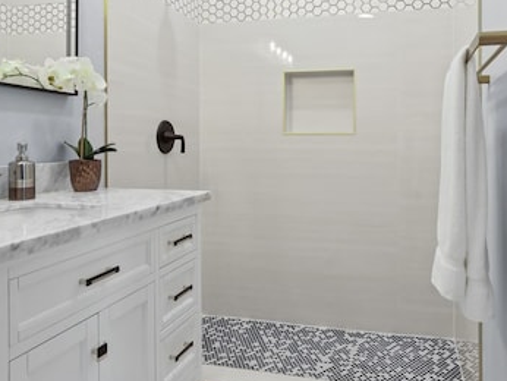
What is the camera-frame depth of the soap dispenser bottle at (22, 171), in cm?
155.4
